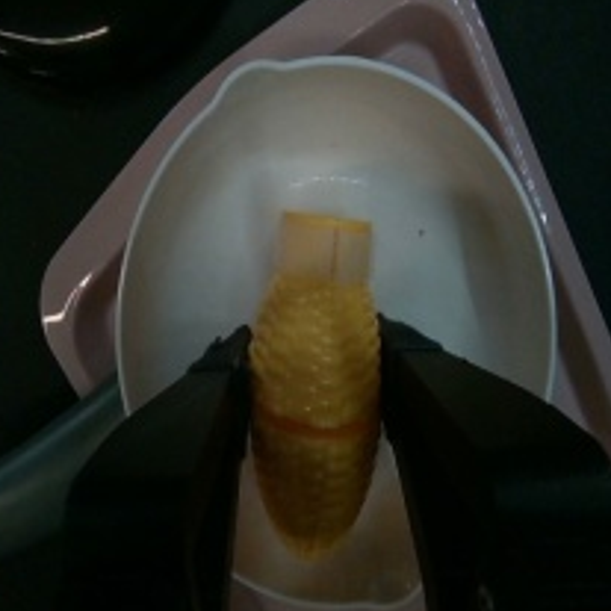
> Need depth of the point at x=500, y=90 from the camera. Report lengths in centimetres. Digits only.
15.1
> I want the one farther from the camera, the point at x=467, y=19 or the point at x=216, y=411.
point at x=467, y=19
> Tell me the distance from the camera to the point at x=420, y=1. Report lengths in centimetres. Digits only.
14.7
